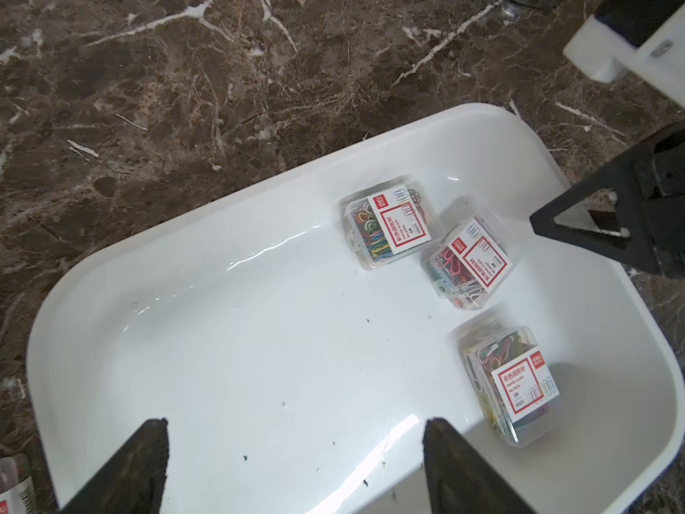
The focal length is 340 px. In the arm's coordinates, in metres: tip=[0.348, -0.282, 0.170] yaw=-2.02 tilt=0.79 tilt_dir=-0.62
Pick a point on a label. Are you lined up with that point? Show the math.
Label: at (524, 381)
Where the gripper would land, going straight down: (258, 392)
Gap right in the image ≈ 0.192 m
Gap up in the image ≈ 0.006 m
Image right, in the arm's axes = (cos(yaw), sin(yaw)) = (cos(-2.02), sin(-2.02)) = (-0.434, -0.901)
Image up, in the arm's axes = (-sin(yaw), cos(yaw)) = (0.901, -0.434)
Move = gap right × image right + gap up × image up = 0.192 × (-0.434, -0.901) + 0.006 × (0.901, -0.434) = (-0.078, -0.176) m
Target = tip + move = (0.348, -0.282) + (-0.078, -0.176) = (0.270, -0.458) m
Distance to move = √((-0.078)² + (-0.176)²) = 0.193 m
Lined up (within 0.02 m)? 0.193 ≥ 0.02, so no
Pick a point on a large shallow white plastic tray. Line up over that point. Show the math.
Large shallow white plastic tray: at (225, 325)
Where the gripper would land, going straight down: (258, 392)
Gap right in the image ≈ -0.025 m
Gap up in the image ≈ 0.043 m
Image right, in the arm's axes = (cos(yaw), sin(yaw)) = (cos(-2.02), sin(-2.02)) = (-0.434, -0.901)
Image up, in the arm's axes = (-sin(yaw), cos(yaw)) = (0.901, -0.434)
Move = gap right × image right + gap up × image up = -0.025 × (-0.434, -0.901) + 0.043 × (0.901, -0.434) = (0.050, 0.004) m
Target = tip + move = (0.348, -0.282) + (0.050, 0.004) = (0.398, -0.278) m
Distance to move = √(0.050² + 0.004²) = 0.050 m
Already lined up (within 0.02 m)? 0.050 ≥ 0.02, so no
